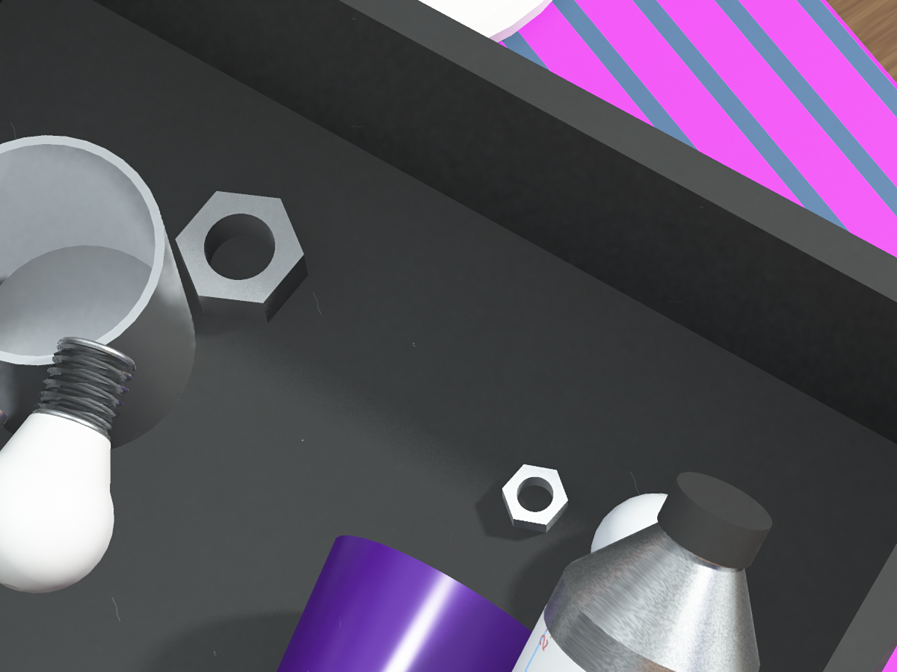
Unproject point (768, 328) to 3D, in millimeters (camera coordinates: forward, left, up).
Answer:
(979, -105, 3)

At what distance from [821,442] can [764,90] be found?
13.2cm

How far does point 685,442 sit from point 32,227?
23.3 centimetres

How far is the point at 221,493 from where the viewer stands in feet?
3.303

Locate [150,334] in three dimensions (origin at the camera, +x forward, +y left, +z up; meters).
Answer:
(0.951, 0.095, 0.001)

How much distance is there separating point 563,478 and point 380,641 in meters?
0.129

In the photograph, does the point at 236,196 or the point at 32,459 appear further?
the point at 236,196

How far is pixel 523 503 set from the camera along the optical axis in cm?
100.3

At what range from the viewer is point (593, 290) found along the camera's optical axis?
102.8 cm

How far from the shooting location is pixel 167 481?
1.009 metres

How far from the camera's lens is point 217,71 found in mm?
1059

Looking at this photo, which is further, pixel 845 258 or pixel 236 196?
pixel 236 196

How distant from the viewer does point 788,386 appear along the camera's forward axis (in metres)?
1.015

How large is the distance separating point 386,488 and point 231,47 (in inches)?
6.41

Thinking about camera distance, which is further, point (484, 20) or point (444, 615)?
point (484, 20)

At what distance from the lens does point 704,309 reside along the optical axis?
3.271ft

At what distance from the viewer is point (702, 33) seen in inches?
41.85
